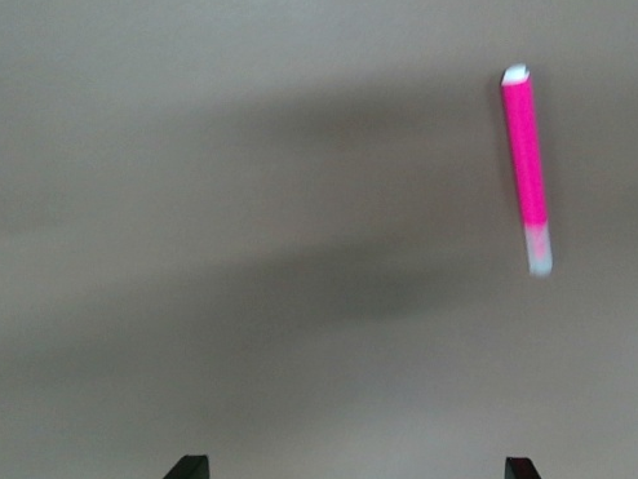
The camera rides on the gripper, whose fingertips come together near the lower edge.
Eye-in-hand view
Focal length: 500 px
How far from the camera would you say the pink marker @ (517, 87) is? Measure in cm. 27.7cm
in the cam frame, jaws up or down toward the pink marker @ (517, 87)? Up
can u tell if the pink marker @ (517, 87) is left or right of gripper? Right
